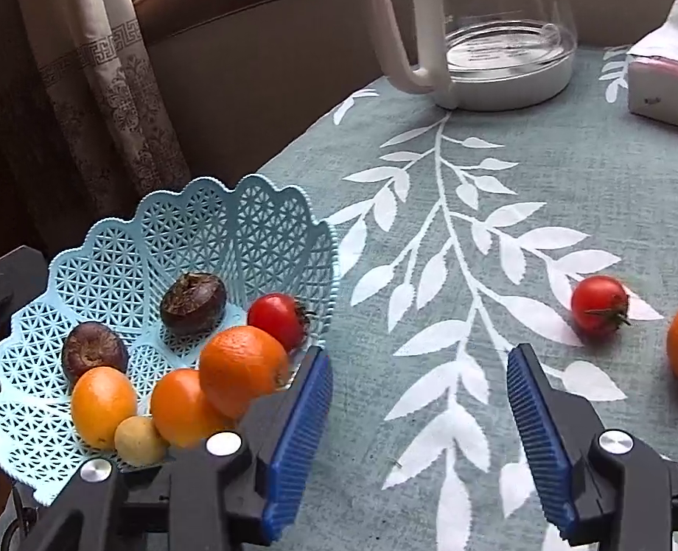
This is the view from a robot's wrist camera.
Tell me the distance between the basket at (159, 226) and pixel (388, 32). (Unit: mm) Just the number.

220

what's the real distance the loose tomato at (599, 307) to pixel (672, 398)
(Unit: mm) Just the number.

52

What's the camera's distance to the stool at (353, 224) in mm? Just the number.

Stool not found

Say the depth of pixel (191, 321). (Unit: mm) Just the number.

245

